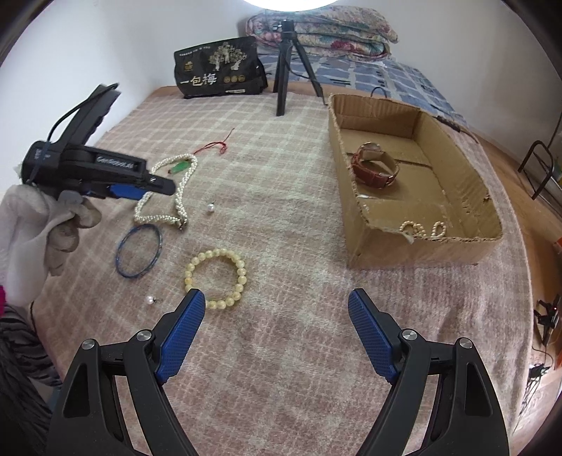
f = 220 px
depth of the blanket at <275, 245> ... 0.20 m
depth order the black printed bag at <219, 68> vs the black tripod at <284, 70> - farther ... the black printed bag
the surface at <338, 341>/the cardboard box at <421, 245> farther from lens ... the surface at <338, 341>
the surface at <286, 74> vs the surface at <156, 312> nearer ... the surface at <156, 312>
